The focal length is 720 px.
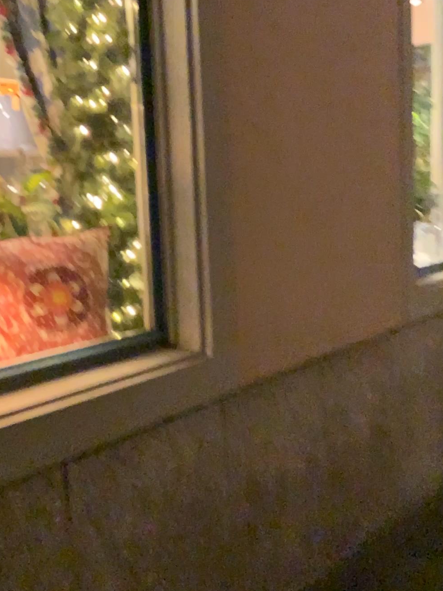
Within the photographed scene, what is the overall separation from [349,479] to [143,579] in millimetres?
1175

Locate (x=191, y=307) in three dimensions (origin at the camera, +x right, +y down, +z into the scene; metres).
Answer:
(-0.09, 0.04, 2.20)

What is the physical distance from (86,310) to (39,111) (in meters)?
0.69

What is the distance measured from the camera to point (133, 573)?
192 centimetres

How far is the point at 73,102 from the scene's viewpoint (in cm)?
220

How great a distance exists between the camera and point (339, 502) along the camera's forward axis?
2820 mm

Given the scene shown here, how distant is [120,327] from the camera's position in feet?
7.40

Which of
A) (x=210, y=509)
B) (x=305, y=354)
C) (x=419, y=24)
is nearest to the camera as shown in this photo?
(x=210, y=509)

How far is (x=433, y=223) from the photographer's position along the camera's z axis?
4204mm

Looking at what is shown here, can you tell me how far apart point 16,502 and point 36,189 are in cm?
110

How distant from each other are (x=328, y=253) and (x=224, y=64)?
2.92 feet

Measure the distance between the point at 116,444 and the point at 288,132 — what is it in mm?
1259

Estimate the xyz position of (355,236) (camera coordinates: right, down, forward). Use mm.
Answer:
(553, -243, 2940)

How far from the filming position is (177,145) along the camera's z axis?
84.4 inches

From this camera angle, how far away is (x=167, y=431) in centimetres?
204

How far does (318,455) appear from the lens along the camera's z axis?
2.70 meters

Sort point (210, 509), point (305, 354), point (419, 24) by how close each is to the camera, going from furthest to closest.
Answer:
point (419, 24)
point (305, 354)
point (210, 509)

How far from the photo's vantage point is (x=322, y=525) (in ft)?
8.91

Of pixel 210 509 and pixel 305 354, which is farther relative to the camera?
pixel 305 354

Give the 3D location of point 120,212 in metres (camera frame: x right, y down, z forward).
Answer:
(-0.32, -0.26, 2.26)

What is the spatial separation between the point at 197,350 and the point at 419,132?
2.47 meters
